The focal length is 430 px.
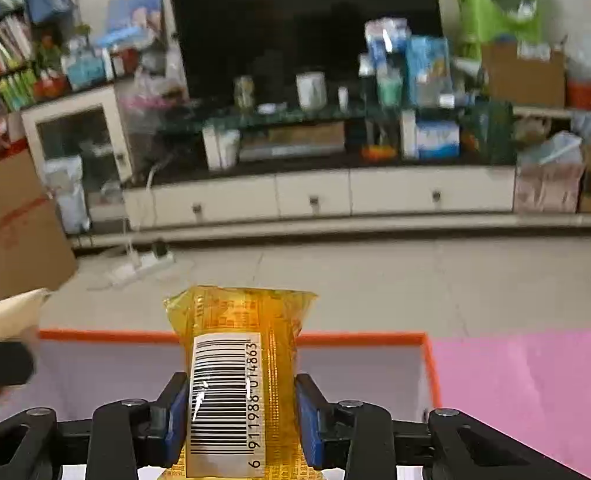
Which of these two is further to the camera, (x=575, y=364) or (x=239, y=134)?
(x=239, y=134)

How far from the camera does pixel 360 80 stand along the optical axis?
148.4cm

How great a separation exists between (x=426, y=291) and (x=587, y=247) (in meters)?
0.727

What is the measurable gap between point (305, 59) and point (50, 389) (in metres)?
1.512

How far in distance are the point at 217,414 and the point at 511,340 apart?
1.204 ft

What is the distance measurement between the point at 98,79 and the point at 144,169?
409 millimetres

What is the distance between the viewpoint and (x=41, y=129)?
1574mm

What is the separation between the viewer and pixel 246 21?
4.981 ft

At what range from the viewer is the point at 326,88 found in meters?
1.457

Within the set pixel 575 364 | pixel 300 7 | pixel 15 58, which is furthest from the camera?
pixel 15 58

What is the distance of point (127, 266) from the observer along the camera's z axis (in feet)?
4.851

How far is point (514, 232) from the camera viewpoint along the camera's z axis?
4.886 ft

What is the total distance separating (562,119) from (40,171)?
202.1 cm

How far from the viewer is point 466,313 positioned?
1.101 meters

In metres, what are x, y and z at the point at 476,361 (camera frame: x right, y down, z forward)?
(0.170, 0.107, 0.369)

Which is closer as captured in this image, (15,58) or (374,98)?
(374,98)

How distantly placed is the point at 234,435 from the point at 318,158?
1.398m

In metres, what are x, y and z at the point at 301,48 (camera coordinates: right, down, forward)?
(0.035, -0.724, 1.538)

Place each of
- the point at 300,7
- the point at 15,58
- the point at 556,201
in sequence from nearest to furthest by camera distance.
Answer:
the point at 556,201, the point at 300,7, the point at 15,58

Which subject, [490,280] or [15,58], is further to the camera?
[15,58]

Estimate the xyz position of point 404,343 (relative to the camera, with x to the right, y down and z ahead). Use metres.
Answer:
(0.067, 0.061, 0.254)

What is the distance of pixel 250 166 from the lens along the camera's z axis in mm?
1480

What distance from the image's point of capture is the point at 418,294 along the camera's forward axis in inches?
47.56
